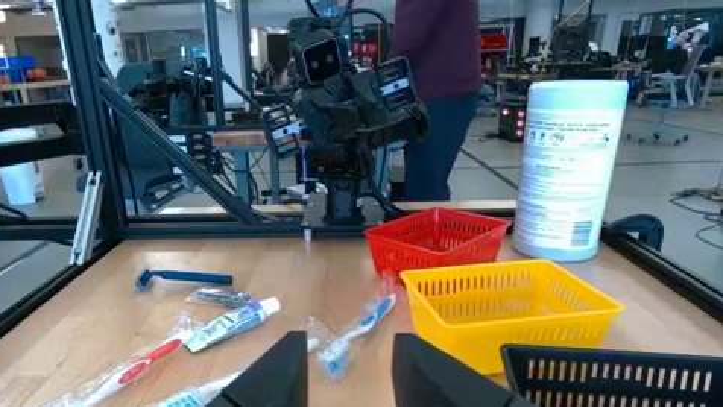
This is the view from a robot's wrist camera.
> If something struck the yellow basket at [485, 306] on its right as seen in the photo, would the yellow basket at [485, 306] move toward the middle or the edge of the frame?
the middle
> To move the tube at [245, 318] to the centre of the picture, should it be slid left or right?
right
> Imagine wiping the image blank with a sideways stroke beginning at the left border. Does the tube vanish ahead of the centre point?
yes
